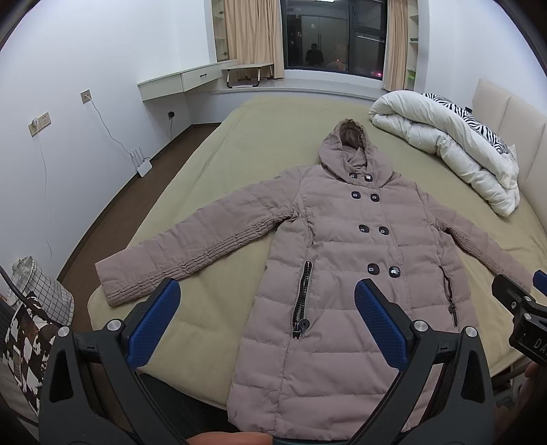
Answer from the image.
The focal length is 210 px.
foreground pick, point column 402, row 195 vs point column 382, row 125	Point column 402, row 195.
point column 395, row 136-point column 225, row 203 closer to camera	Point column 225, row 203.
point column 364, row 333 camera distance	367 mm.
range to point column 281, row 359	340 mm.
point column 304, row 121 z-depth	1369 mm.
